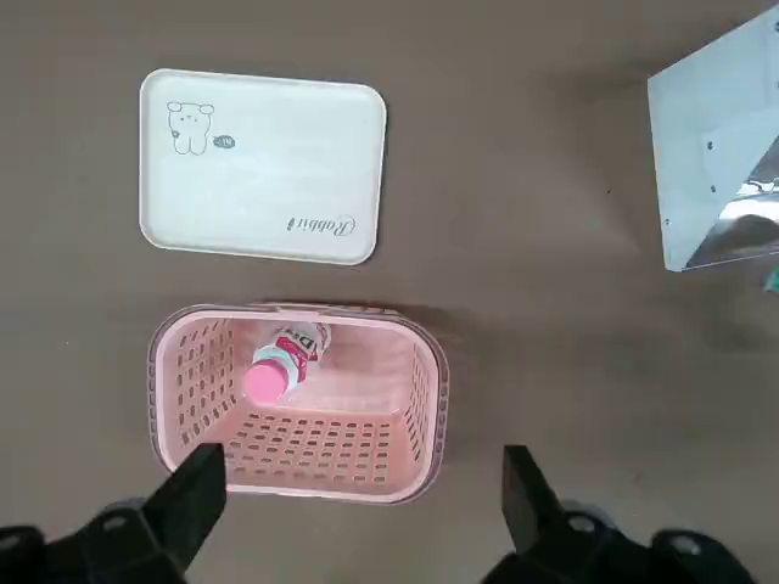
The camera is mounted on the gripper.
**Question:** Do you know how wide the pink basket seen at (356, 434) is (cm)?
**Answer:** 20.4 cm

